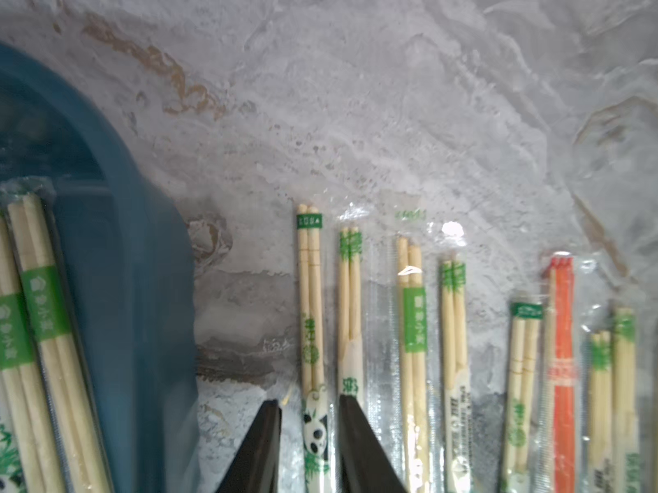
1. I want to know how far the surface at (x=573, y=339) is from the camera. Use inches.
5.5 inches
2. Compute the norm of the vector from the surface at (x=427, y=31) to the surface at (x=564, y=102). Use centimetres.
7.4 centimetres
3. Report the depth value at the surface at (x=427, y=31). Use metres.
0.137 metres
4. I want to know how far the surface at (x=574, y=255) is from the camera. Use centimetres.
14.3 centimetres
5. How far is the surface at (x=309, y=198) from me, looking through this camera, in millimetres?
126 millimetres
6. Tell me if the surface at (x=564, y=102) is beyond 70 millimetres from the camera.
Yes
